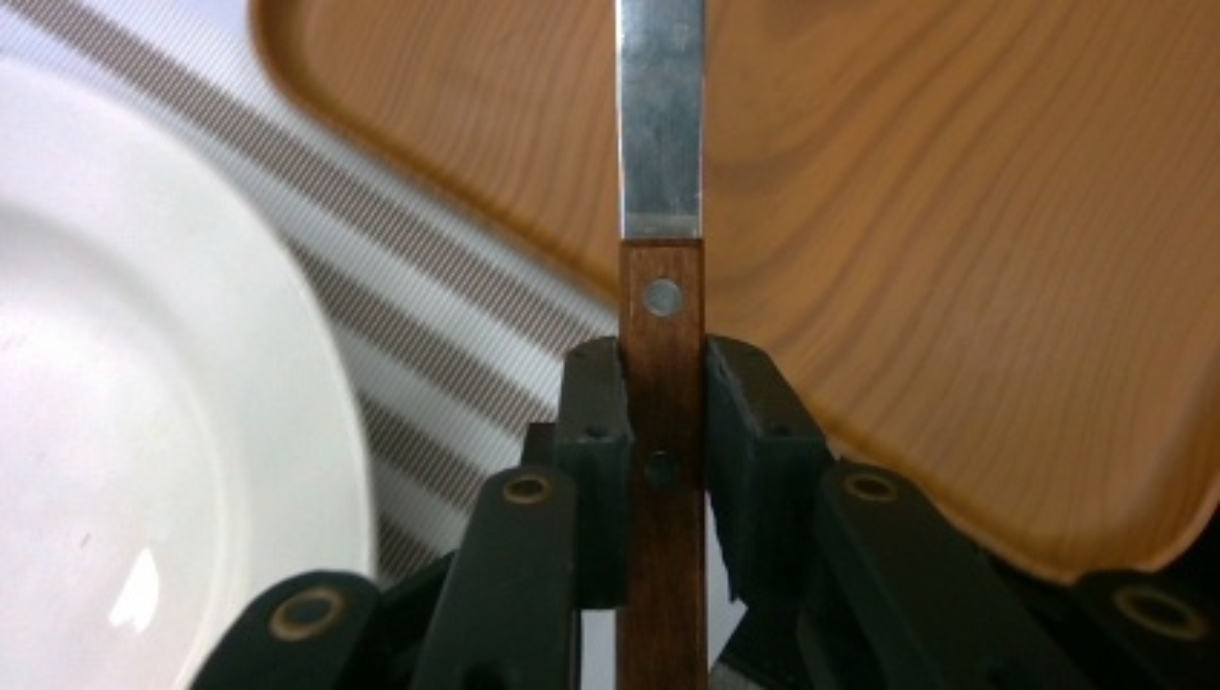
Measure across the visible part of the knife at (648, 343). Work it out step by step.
Actual size ≈ 1.2 cm
Edges: (620, 343), (700, 343)
Apparent size = 700 − 620 = 80 px
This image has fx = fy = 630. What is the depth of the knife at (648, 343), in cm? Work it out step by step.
Distance from the camera = focal length × actual size / apparent size = 630 × 1.2 / 80 = 9.4 cm
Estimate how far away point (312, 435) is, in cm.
13.0
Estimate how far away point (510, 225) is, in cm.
15.9
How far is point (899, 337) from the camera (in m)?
0.159
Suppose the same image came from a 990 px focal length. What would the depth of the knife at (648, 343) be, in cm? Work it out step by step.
Distance from the camera = focal length × actual size / apparent size = 990 × 1.2 / 80 = 14.8 cm
